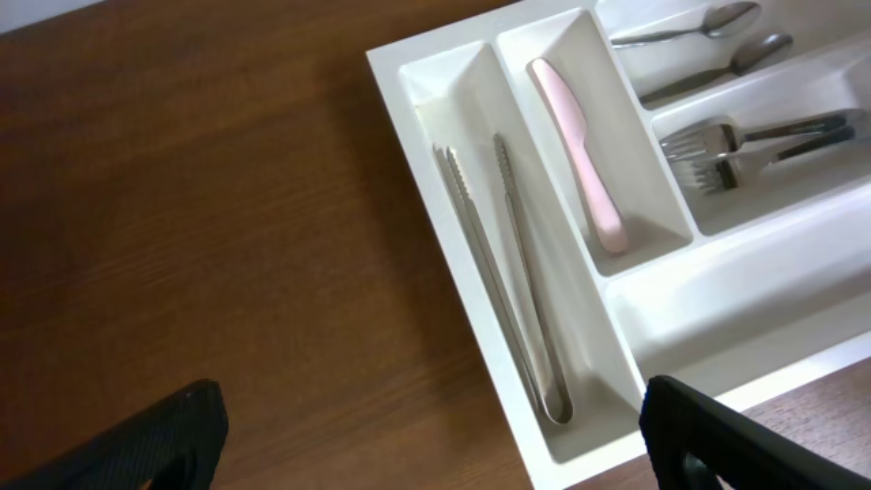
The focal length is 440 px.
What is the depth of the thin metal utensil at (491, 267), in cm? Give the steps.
True size ~ 23.8 cm
Endpoints: (434, 147), (565, 423)
Size in the image = sqrt((565 - 434)**2 + (423 - 147)**2) = 306 px
Depth = focal length * true size / size in the image = 440 * 23.8 / 306 = 34.2 cm
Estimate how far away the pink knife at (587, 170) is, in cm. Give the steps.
True size ~ 17.3 cm
Endpoints: (543, 60), (621, 252)
Size in the image = sqrt((621 - 543)**2 + (252 - 60)**2) = 207 px
Depth = focal length * true size / size in the image = 440 * 17.3 / 207 = 36.8 cm
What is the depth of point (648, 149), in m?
0.33
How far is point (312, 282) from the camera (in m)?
0.35
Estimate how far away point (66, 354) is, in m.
0.34
